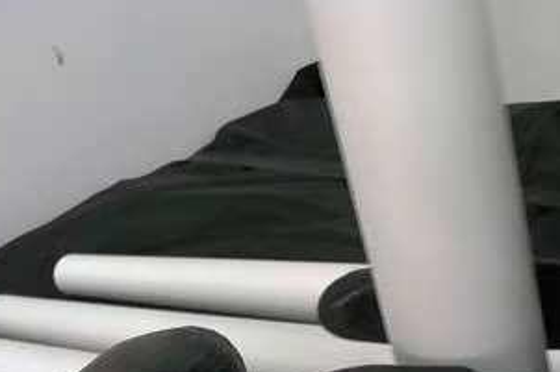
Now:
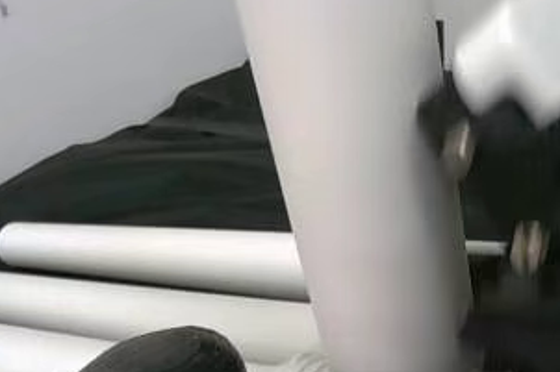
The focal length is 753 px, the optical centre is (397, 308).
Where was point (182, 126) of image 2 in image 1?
[223, 161]
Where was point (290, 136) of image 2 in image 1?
moved
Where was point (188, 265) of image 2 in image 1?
[231, 293]
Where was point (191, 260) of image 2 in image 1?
[234, 287]
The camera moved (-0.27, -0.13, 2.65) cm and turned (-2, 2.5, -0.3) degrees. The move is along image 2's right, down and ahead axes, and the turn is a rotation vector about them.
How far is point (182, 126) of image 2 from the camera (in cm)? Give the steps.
In image 1: (223, 161)
Lens distortion: small
Corrected for the turn = (223, 161) rotated by (2, -2.5, 0.3) degrees = (187, 131)
Disparity in x = 187 - 182 = 5 px, too small to triangulate
Estimated depth ≈ 61.1 cm
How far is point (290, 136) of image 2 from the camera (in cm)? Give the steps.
In image 1: it moved, so can't triangulate
Estimated depth ≈ 15.4 cm
